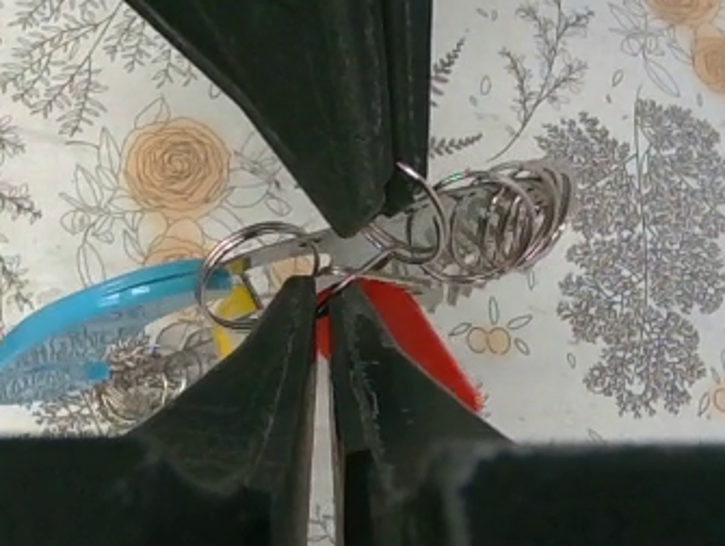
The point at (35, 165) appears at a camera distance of thirty centimetres.
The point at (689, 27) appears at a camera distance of thirty-seven centimetres.
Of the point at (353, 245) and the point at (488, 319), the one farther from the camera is the point at (488, 319).
